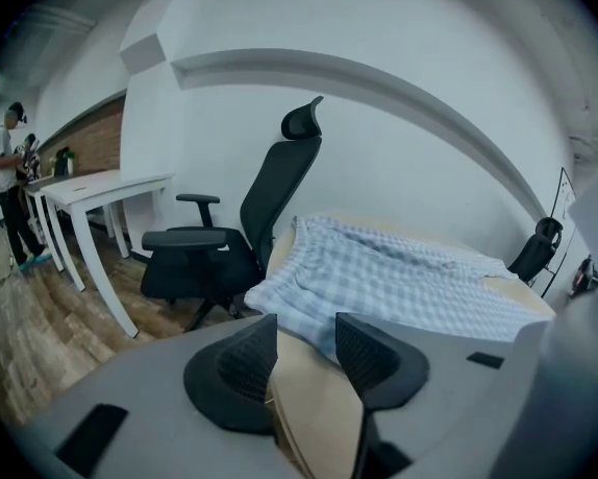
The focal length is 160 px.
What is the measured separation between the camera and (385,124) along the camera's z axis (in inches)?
28.91

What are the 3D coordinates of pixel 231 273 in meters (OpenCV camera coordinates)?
(-0.275, 0.141, 0.615)

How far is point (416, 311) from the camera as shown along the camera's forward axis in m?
0.148

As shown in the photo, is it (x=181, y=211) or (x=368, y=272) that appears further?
(x=181, y=211)

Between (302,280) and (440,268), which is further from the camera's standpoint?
(440,268)

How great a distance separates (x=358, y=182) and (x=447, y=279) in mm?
801

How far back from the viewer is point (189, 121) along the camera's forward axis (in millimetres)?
767

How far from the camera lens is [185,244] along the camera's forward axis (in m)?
0.365

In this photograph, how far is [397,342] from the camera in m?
0.061

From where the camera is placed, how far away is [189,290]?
1.664ft

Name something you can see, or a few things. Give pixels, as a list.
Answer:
- person [10, 186]

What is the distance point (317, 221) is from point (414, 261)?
21.9cm

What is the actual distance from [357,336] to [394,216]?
1091mm

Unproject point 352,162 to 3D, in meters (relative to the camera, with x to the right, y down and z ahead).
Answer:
(0.315, -0.459, 0.845)

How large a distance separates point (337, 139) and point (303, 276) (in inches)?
35.54

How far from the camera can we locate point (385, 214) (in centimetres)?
95.9

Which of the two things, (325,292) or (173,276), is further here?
(173,276)

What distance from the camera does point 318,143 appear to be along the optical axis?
48.5 cm
